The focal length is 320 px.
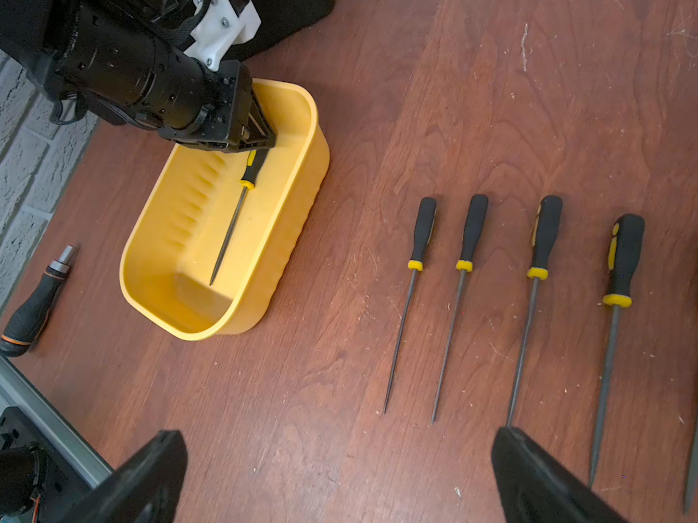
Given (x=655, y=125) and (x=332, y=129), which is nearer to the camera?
(x=655, y=125)

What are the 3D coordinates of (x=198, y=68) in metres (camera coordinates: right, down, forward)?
(-0.128, -0.152, 0.273)

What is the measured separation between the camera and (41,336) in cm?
44.6

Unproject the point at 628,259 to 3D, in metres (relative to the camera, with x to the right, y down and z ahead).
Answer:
(0.192, -0.001, 0.226)

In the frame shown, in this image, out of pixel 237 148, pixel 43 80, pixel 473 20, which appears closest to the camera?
pixel 43 80

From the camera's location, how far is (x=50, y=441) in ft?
1.227

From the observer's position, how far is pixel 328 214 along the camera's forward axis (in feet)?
1.101

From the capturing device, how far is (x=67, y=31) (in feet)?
0.648

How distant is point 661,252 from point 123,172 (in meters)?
0.629

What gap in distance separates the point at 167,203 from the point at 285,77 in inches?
8.06

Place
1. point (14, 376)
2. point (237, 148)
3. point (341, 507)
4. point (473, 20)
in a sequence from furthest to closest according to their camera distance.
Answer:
1. point (14, 376)
2. point (473, 20)
3. point (237, 148)
4. point (341, 507)

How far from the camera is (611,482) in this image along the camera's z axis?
210mm

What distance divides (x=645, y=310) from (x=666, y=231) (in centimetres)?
5.7

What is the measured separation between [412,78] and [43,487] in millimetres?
582

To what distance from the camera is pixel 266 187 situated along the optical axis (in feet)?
1.212

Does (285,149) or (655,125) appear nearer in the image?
(655,125)

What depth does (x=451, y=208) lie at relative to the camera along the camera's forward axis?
29.5cm

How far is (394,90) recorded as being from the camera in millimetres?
351

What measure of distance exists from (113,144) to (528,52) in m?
0.588

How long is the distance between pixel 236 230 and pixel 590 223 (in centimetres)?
33.4

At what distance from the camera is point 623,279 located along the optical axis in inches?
8.87

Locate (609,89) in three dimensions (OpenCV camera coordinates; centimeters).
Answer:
(21.8, -13.4, 27.9)

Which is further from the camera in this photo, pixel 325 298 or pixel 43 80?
pixel 325 298
